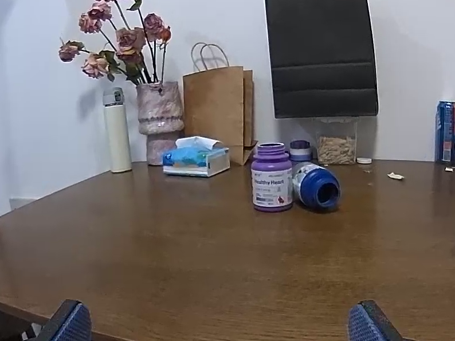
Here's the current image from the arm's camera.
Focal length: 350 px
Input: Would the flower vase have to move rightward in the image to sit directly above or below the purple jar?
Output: yes
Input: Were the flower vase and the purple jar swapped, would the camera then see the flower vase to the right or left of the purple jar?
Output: right
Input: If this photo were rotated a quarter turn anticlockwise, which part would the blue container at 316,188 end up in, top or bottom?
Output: top
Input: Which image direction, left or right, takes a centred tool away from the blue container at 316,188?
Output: left
